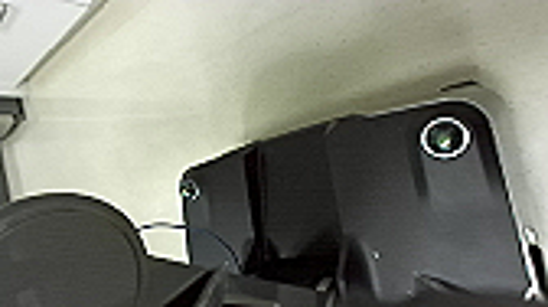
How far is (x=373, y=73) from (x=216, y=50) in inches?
20.40

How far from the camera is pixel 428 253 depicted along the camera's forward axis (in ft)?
1.325

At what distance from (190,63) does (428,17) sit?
748mm

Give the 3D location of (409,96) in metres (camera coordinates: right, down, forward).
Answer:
(0.303, -0.127, 0.659)

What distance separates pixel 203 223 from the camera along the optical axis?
26.99 inches

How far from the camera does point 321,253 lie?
0.528m

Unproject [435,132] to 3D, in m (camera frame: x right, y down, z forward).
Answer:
(0.211, -0.027, 0.385)

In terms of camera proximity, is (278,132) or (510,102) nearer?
(510,102)

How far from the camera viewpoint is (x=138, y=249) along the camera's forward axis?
0.955 ft

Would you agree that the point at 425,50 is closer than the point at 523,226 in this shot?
No

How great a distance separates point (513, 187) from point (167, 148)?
3.554 ft

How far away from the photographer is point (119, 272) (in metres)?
0.269

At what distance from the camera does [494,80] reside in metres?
0.569

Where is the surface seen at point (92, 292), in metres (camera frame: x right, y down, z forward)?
(-0.153, 0.118, 0.249)

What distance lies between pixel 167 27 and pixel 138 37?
0.643ft

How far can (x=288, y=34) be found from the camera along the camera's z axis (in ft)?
2.657

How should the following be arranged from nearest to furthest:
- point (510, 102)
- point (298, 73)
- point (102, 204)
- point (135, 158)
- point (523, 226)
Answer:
point (102, 204), point (523, 226), point (510, 102), point (298, 73), point (135, 158)

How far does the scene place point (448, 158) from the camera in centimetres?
38.5

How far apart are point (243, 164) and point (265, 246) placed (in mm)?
174

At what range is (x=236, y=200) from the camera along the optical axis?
62.2 cm

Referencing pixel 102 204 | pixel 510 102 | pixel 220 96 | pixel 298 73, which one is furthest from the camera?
pixel 220 96

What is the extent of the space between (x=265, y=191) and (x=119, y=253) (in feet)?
1.218

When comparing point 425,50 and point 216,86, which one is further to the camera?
point 216,86
